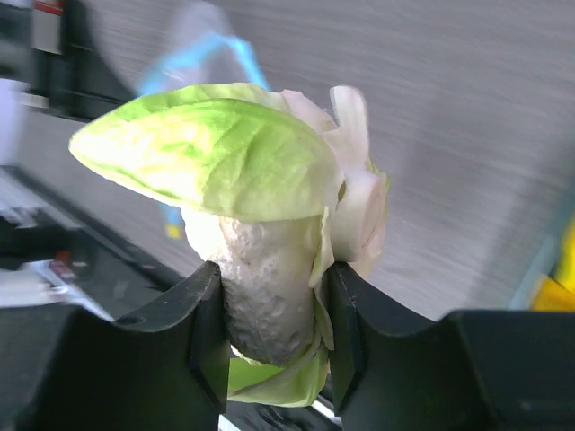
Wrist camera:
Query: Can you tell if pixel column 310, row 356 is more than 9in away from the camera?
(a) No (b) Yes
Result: a
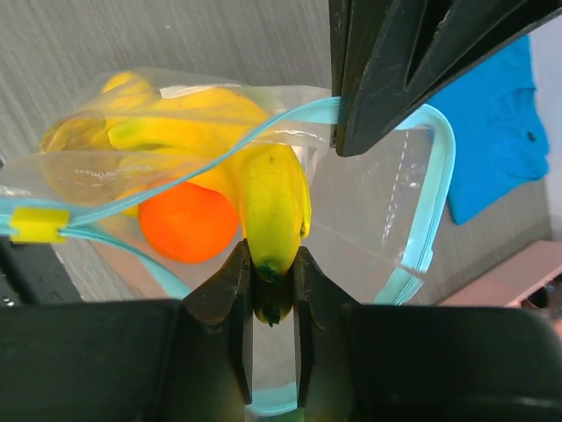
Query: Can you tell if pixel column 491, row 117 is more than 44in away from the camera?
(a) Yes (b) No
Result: b
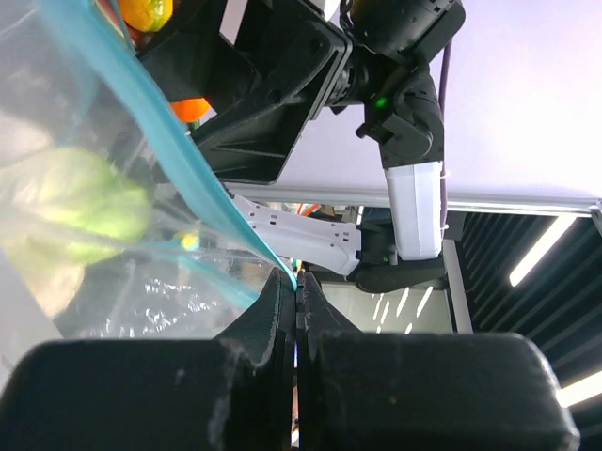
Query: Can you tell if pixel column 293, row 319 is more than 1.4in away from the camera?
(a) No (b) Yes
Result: b
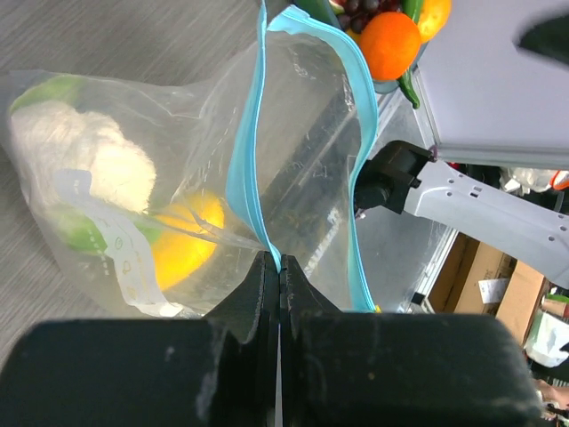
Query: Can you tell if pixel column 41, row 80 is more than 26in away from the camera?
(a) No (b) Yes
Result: a
